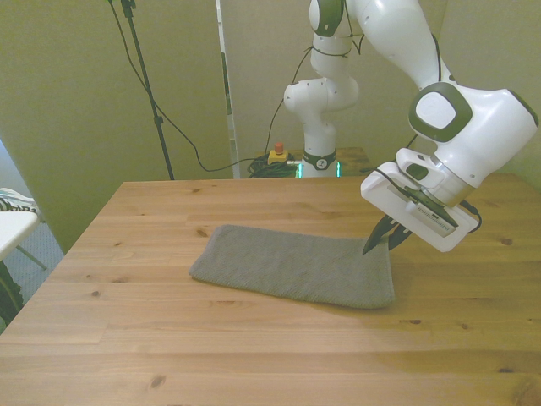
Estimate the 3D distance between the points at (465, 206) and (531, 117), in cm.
16.4
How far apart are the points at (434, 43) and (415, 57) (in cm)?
4.1
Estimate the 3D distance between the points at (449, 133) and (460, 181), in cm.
7.6
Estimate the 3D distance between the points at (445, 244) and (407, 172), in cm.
16.0
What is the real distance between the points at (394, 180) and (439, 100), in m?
0.141
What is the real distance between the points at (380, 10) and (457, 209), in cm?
39.0
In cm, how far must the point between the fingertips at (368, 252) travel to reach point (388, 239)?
5.0
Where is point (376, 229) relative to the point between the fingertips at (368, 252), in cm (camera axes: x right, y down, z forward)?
0.7, -4.7, -3.1
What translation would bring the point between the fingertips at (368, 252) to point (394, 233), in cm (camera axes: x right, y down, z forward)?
3.8, -4.0, -3.6
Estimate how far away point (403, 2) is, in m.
0.606
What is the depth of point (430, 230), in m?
0.582
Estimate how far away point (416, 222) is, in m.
0.581
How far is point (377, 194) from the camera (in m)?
0.574
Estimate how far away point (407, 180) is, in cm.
54.3
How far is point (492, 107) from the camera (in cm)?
48.0
